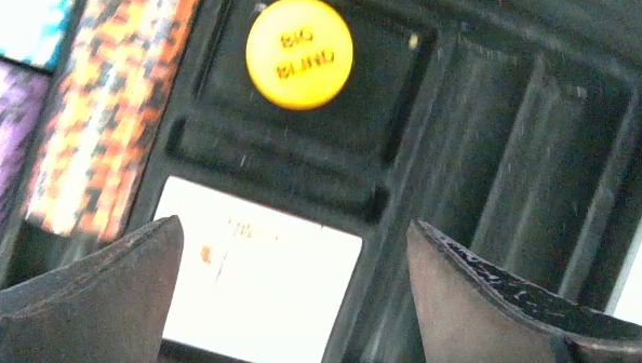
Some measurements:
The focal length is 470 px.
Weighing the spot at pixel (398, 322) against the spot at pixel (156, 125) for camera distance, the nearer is the spot at pixel (156, 125).
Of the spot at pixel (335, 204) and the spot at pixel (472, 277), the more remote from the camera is the spot at pixel (335, 204).
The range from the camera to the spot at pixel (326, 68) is 0.216 meters.
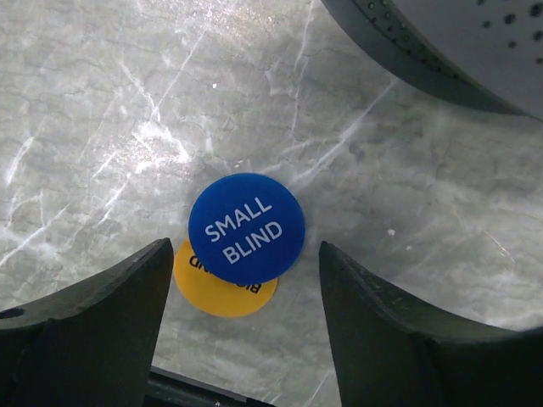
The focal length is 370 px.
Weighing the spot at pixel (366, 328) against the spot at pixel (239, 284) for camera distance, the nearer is the spot at pixel (366, 328).
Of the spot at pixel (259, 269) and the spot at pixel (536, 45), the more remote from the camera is the spot at pixel (259, 269).
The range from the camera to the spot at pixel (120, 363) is 0.094 meters.
